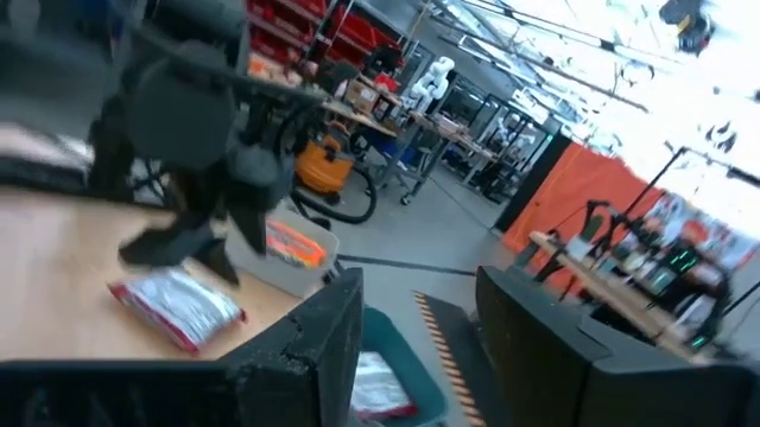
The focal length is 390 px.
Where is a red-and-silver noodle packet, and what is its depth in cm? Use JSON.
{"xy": [185, 308], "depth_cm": 47.9}
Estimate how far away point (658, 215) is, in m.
3.611
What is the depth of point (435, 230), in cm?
422.3
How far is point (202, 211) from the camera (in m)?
0.330
